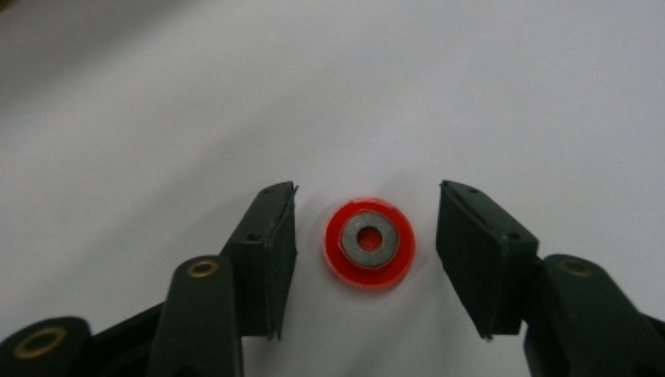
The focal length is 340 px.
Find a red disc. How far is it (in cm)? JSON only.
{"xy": [370, 278], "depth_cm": 10.4}
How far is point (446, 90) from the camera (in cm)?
14.1
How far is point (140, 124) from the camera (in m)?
0.127
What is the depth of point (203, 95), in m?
0.134
